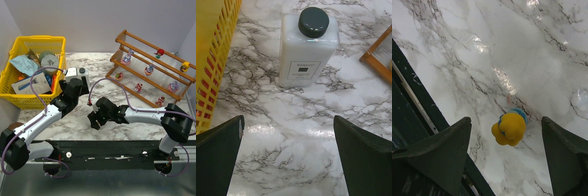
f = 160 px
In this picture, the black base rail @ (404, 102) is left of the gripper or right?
left

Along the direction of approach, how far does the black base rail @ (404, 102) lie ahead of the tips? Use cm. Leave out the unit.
6.7

